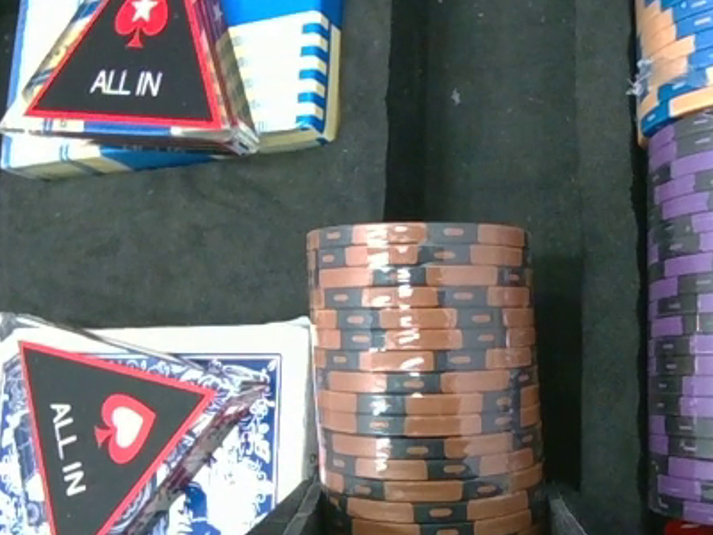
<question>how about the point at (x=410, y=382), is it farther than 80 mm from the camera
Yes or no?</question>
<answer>Yes.</answer>
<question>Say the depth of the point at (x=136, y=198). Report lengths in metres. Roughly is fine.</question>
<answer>0.20 m.</answer>
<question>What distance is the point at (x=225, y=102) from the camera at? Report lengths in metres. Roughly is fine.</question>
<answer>0.17 m.</answer>
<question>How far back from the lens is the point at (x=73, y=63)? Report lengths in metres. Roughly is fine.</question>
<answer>0.19 m.</answer>
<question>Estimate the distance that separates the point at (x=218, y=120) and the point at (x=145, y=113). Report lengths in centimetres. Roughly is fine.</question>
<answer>2 cm.</answer>
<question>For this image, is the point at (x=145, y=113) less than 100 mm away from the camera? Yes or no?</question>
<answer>No.</answer>
